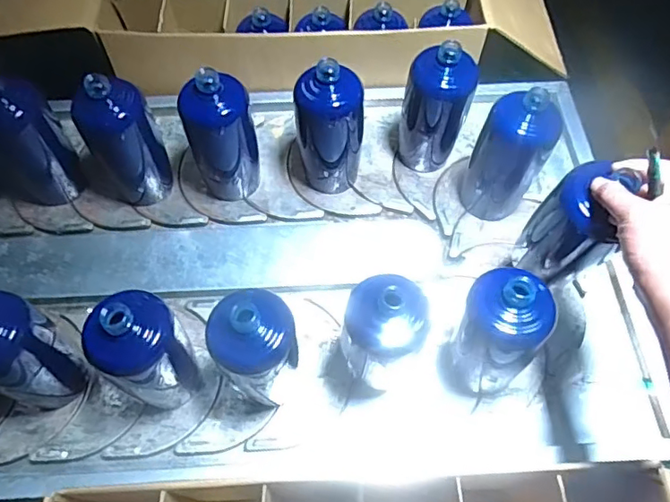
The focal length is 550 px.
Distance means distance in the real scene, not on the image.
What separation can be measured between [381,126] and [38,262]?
0.496m

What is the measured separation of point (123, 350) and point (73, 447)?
197 mm

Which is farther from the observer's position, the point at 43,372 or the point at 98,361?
the point at 43,372

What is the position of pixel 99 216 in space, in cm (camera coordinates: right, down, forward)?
(-31.5, -4.6, 73.6)

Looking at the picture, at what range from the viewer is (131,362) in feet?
1.595

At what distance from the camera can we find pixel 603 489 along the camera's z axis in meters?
0.629

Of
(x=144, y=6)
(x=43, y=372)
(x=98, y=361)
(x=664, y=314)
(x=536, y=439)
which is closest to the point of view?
(x=664, y=314)

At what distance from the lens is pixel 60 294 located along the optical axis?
66.7 centimetres

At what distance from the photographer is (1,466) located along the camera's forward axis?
0.587 meters

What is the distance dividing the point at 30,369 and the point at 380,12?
0.641m

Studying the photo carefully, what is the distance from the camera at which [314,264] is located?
706 mm

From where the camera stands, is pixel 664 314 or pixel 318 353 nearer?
pixel 664 314

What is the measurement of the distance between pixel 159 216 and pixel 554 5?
4.799 ft

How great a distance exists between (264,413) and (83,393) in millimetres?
208

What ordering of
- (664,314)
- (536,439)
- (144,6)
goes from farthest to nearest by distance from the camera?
1. (144,6)
2. (536,439)
3. (664,314)

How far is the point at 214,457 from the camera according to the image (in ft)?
1.955

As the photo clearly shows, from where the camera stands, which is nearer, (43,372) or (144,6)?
(43,372)

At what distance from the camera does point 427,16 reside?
0.811m

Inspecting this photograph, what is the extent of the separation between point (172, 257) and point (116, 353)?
0.226 meters

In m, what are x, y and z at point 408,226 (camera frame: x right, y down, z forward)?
(0.097, -0.033, 0.732)

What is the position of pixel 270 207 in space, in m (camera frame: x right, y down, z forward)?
(-0.089, -0.059, 0.750)

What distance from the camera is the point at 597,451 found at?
564 mm

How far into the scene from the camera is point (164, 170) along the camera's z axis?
0.737 meters
